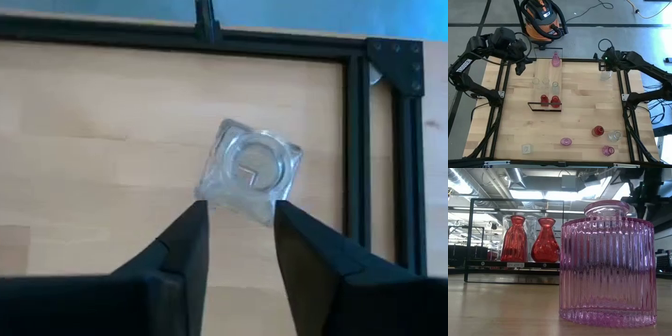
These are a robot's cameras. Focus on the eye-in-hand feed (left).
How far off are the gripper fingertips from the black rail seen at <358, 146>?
Approximately 244 millimeters.
